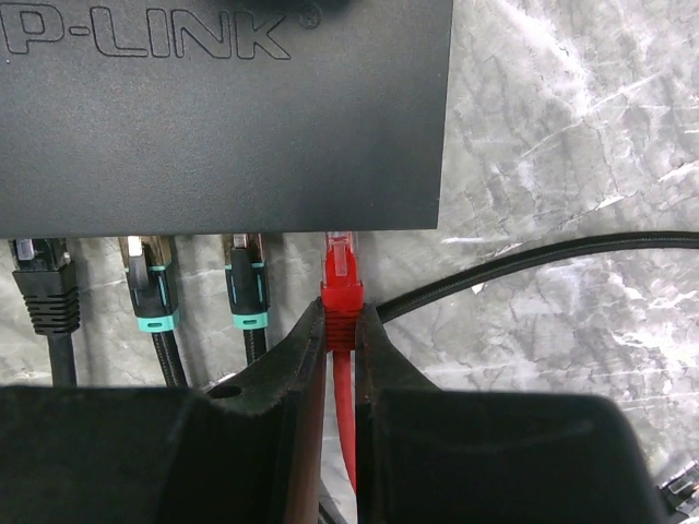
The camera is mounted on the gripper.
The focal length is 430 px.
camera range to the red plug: 13.1 centimeters
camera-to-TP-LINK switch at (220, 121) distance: 10.7 centimeters
